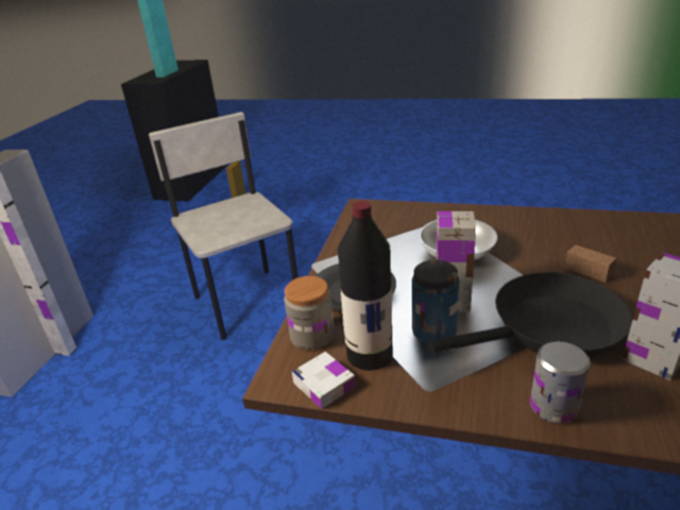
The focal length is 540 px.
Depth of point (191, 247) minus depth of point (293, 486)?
Along the depth axis, point (191, 247) lies beyond point (293, 486) by 46.0cm.
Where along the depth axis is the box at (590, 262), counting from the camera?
The camera sees the box at (590, 262) at a depth of 115.0cm.
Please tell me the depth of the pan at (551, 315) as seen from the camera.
The range from the camera to the pan at (551, 315) is 105.9cm.
